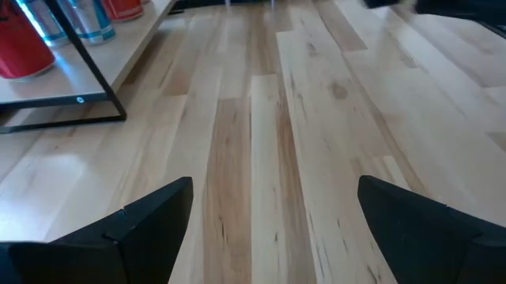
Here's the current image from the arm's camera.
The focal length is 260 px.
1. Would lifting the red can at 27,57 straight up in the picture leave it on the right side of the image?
No.
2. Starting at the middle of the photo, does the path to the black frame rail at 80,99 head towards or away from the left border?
Towards.
